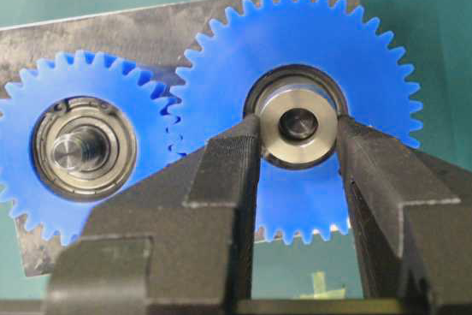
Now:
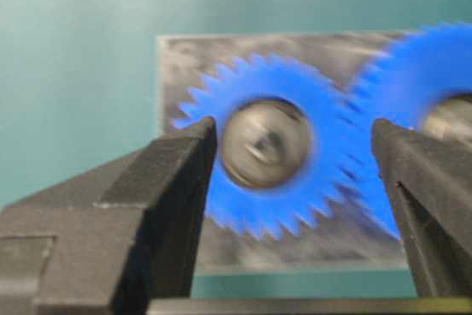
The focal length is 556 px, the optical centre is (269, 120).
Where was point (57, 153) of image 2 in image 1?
out of view
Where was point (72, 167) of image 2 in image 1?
out of view
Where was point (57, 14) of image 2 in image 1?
out of view
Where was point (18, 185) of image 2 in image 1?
out of view
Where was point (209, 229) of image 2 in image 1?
hidden
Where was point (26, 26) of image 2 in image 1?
out of view
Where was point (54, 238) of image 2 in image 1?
on the gripper
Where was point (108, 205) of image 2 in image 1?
on the gripper
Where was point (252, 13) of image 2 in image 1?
out of view
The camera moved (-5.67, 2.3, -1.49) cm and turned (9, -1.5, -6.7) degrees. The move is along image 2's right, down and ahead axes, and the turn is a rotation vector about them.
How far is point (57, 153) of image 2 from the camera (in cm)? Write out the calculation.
Same point in image 1: out of view, so can't triangulate
Depth by eye ≈ 25.6 cm
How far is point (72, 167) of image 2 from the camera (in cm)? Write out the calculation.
Same point in image 1: out of view, so can't triangulate
Depth by eye ≈ 25.6 cm
